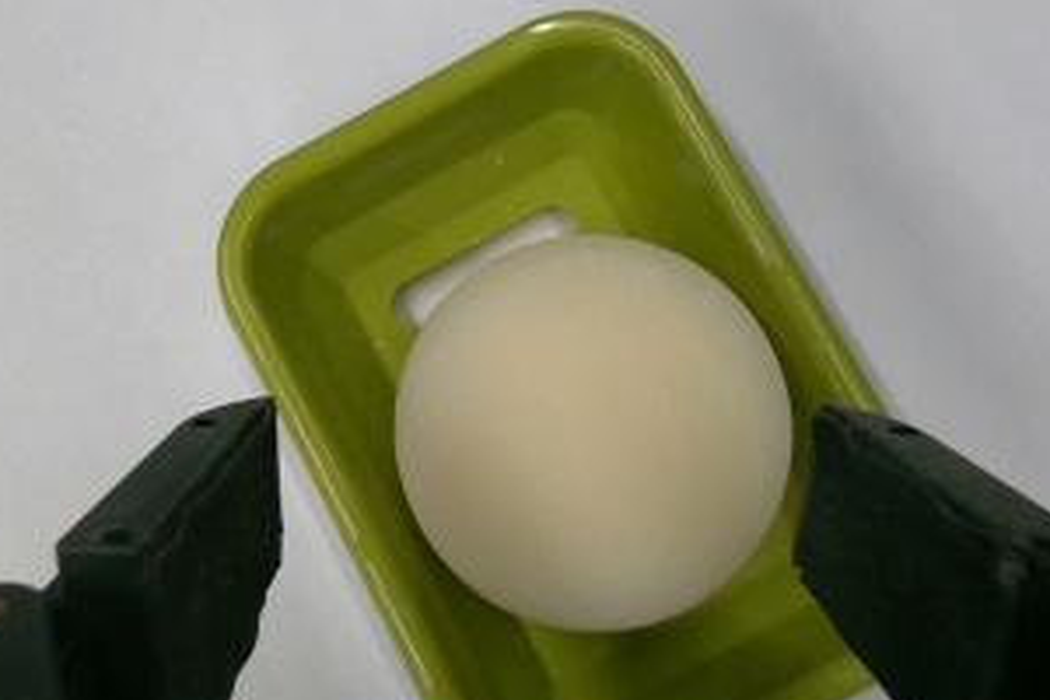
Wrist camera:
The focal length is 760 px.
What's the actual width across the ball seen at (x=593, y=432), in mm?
Somewhere near 65 mm.
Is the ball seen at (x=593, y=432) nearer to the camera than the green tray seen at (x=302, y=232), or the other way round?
The ball is nearer.
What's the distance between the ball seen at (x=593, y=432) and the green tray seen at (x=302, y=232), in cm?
The distance is about 7 cm.
